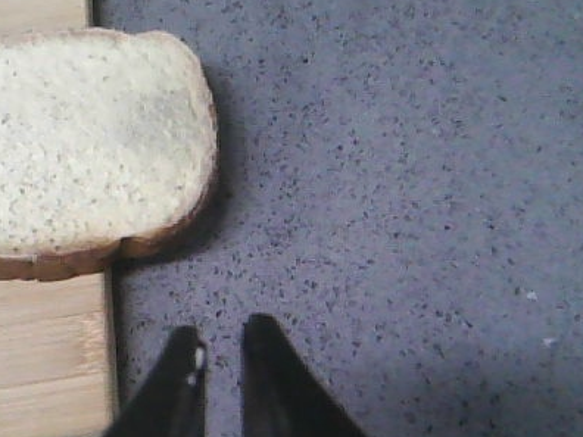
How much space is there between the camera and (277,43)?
0.345 m

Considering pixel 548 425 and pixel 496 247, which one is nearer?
pixel 548 425

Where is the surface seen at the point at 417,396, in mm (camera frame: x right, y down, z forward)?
(45, 64, 274)

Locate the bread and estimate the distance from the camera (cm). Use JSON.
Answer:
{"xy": [31, 158], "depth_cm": 27.4}

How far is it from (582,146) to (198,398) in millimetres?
269

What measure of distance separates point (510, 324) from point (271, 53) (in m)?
0.159

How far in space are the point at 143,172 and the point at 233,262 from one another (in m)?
0.053

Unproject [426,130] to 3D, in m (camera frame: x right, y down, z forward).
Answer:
(0.059, -0.039, 0.326)

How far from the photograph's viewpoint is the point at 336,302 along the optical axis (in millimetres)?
288

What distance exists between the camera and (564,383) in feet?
0.916

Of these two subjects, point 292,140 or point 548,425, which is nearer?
point 548,425

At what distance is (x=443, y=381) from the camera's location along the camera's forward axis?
27.7 cm

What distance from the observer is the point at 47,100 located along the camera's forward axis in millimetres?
285

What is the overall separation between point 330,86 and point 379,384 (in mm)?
136

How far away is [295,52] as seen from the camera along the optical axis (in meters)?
0.343

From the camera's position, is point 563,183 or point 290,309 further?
point 563,183

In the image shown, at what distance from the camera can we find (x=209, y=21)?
0.350m

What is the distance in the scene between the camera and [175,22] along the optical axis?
13.74 inches
